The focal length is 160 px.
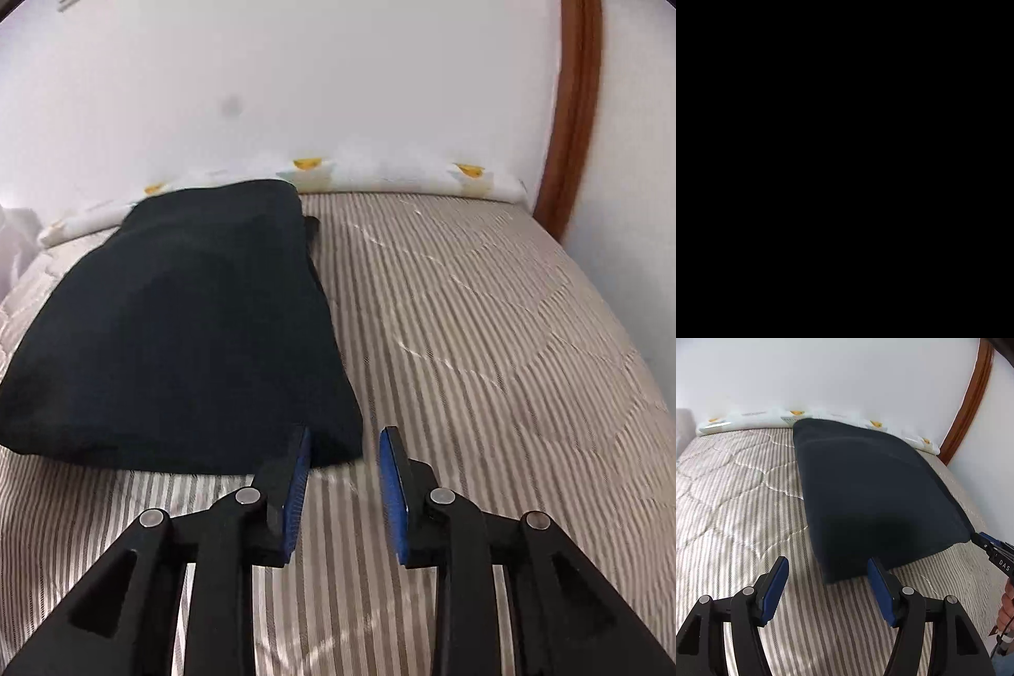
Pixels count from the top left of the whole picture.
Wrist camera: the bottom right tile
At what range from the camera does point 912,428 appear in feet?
1.779

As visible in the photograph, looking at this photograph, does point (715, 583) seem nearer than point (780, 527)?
Yes

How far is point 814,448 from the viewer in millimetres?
228

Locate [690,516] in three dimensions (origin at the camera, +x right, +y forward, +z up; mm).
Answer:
(-243, 162, -11)

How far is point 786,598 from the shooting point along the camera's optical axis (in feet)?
0.484

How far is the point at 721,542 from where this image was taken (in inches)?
6.34

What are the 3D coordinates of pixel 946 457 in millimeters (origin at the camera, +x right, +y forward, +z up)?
(517, 657, 257)

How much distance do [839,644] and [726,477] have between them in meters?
0.316

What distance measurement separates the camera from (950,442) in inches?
23.85

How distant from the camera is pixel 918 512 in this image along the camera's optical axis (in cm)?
16.9

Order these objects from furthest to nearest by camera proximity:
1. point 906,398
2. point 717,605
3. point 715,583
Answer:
point 906,398
point 715,583
point 717,605

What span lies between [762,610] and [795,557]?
0.129 m

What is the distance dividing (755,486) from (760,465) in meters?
0.061

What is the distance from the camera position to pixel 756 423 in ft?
1.152

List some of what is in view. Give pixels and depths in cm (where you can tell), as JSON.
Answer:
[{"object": "dark navy folded garment", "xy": [872, 494]}, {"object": "striped quilted bed", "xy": [721, 520], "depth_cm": 18.0}, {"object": "white patterned pillow", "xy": [747, 418], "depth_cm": 34.3}]

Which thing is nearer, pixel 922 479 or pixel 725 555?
pixel 725 555

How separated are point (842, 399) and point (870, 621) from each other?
0.540 metres

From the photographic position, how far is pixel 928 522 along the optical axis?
167 millimetres
